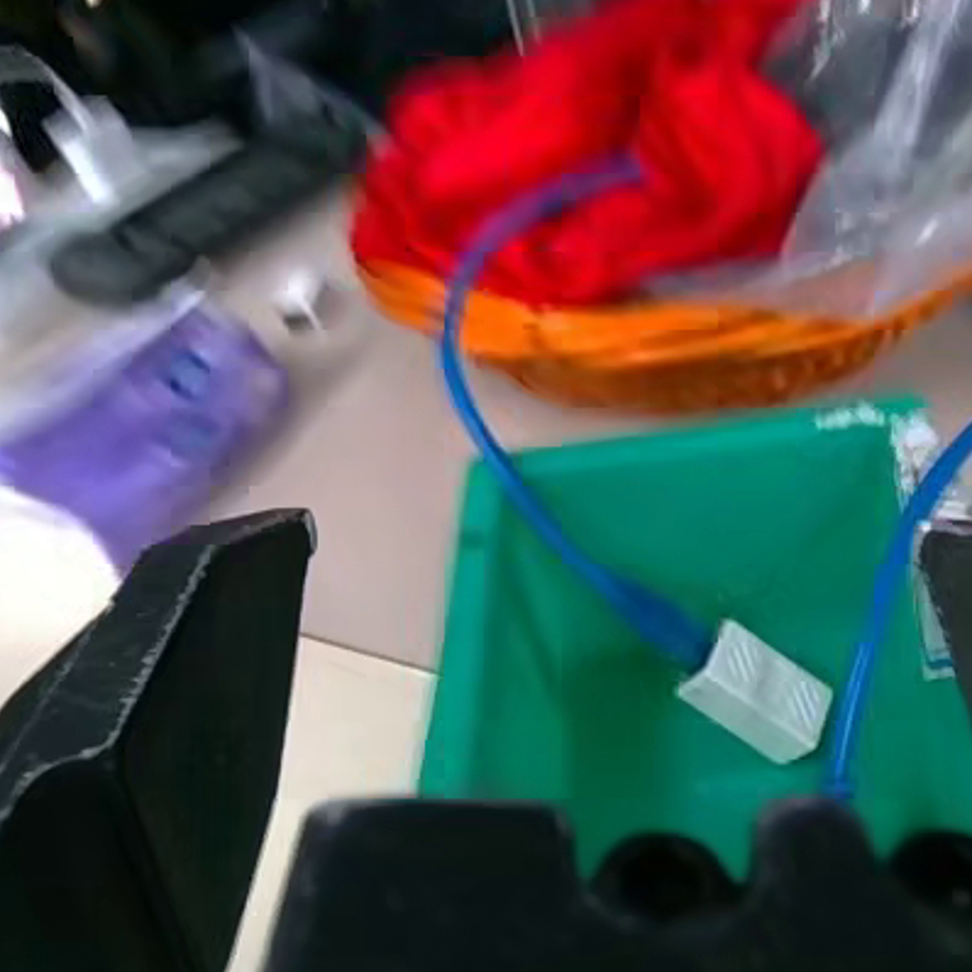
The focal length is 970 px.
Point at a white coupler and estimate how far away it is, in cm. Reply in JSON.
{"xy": [755, 689], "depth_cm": 23.4}
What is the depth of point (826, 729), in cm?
23.7
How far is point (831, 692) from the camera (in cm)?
23.9
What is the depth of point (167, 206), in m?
0.63
